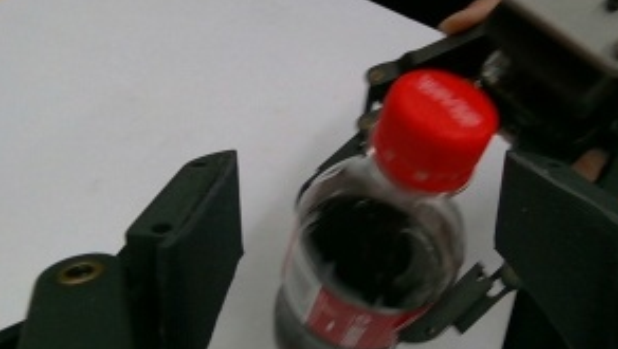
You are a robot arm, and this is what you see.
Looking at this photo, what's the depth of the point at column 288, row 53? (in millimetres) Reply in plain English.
The camera is 447 mm from the point at column 288, row 53.

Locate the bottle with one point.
column 373, row 252

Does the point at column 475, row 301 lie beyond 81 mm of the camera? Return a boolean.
True

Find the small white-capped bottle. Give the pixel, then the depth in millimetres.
There isn't a small white-capped bottle in this view.

